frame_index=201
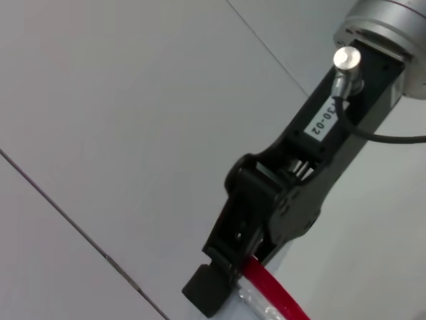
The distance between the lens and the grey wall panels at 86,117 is 42.8 cm.
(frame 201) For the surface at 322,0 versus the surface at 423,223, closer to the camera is the surface at 423,223.
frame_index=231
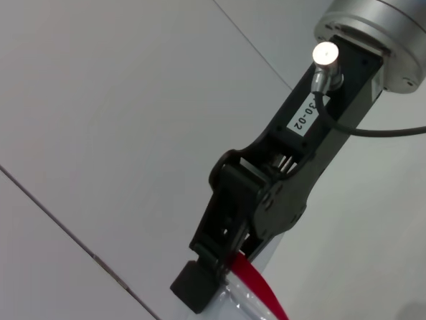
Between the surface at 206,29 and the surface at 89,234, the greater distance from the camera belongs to the surface at 206,29.
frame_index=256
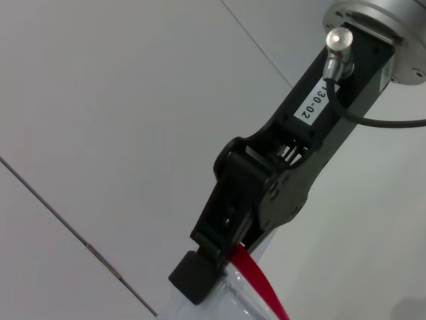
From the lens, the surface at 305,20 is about 68.5 cm away.
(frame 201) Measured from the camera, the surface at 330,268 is 44.7 cm away.
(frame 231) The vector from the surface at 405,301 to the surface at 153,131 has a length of 28.7 cm.
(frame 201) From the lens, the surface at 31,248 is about 36.5 cm away.
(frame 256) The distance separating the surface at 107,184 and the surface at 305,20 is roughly 43.4 cm.
